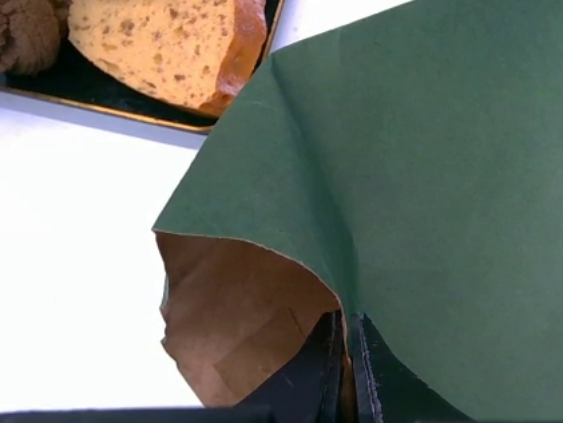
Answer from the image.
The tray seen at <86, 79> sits 33.3 centimetres from the camera.
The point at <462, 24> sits 33.1 centimetres from the camera.
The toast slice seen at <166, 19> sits 30.3 centimetres from the camera.
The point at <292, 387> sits 9.1 centimetres from the camera.
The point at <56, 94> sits 33.5 centimetres from the camera.
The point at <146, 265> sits 30.9 centimetres from the camera.
